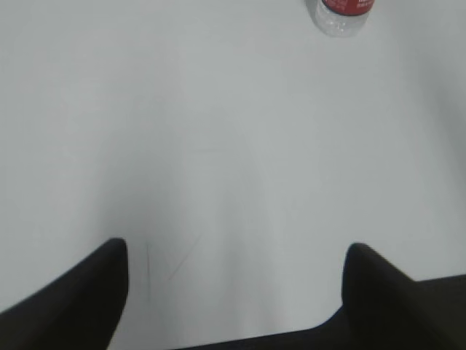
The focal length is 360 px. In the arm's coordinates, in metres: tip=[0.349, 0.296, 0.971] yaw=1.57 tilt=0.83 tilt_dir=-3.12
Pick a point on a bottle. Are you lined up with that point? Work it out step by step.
Bottle: at (341, 14)
Where the gripper would land if it went straight down: (241, 307)
Offset right in the image ≈ 0.106 m
Offset up in the image ≈ 0.284 m
Image right, in the arm's axes = (cos(yaw), sin(yaw)) = (cos(1.57), sin(1.57)) = (0.001, 1.000)
Image up, in the arm's axes = (-sin(yaw), cos(yaw)) = (-1.000, 0.001)
Move = offset right · image right + offset up · image up = 0.106 · (0.001, 1.000) + 0.284 · (-1.000, 0.001) = (-0.284, 0.106) m
New position = tip + move = (0.349, 0.296) + (-0.284, 0.106) = (0.065, 0.402) m
Distance to move = √((-0.284)² + 0.106²) = 0.303 m
Lined up (within 0.02 m)? 0.303 ≥ 0.02, so no
